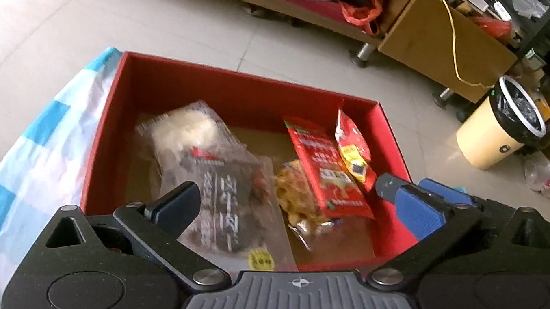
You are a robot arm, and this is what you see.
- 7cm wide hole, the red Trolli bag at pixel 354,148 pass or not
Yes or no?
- yes
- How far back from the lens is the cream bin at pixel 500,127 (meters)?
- 0.843m
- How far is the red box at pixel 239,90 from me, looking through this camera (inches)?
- 11.7in
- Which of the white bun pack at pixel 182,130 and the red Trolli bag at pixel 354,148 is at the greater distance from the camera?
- the red Trolli bag
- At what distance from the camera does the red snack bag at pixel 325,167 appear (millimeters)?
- 294mm
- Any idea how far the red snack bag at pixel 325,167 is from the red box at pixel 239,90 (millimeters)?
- 114mm
